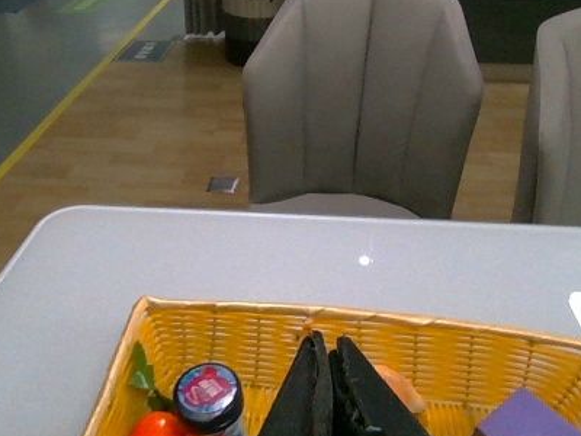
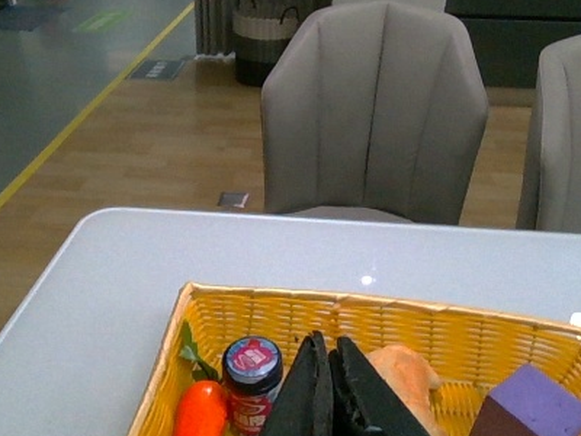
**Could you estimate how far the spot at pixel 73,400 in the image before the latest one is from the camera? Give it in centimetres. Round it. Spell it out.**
Forty-eight centimetres

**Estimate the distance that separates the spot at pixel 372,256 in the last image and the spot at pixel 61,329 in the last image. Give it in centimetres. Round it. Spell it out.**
Thirty-eight centimetres

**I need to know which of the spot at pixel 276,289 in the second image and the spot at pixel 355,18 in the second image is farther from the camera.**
The spot at pixel 355,18 in the second image

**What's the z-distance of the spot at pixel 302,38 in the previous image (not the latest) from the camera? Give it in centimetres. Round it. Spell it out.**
Ninety-nine centimetres

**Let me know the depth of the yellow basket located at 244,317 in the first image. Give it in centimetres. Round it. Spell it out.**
Forty-seven centimetres

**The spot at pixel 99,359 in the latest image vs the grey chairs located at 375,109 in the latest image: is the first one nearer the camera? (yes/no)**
Yes

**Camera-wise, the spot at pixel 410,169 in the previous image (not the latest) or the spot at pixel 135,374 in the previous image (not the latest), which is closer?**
The spot at pixel 135,374 in the previous image (not the latest)

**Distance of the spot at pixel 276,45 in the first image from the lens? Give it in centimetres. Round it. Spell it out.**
Ninety-eight centimetres

